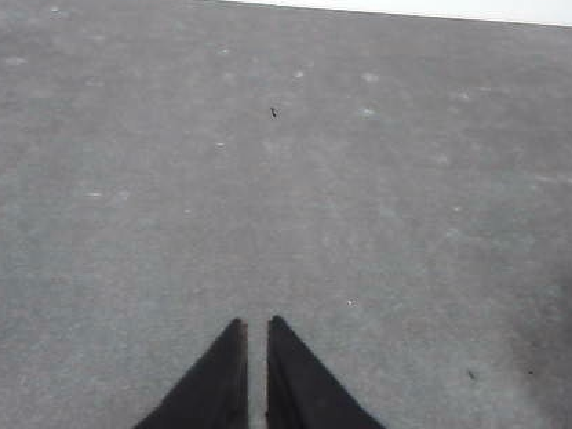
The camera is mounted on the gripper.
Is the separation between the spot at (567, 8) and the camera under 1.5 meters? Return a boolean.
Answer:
true
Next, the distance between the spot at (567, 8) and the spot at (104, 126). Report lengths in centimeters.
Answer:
58.0 centimeters
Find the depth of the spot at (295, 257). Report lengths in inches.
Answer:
13.3 inches
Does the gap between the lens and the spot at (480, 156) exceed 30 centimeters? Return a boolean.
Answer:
true
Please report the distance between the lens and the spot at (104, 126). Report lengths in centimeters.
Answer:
43.0 centimeters
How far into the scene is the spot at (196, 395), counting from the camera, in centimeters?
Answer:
9.2 centimeters
